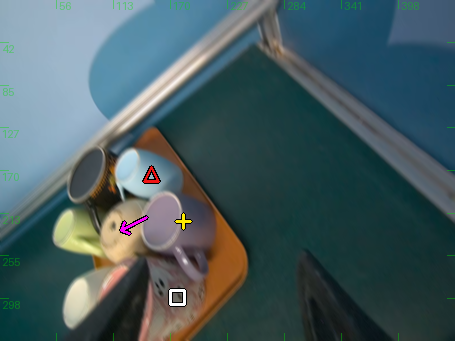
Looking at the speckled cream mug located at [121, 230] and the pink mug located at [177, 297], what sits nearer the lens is the pink mug.
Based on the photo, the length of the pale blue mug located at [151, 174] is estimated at 122 mm.
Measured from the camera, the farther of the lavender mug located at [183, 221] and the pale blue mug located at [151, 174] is the pale blue mug.
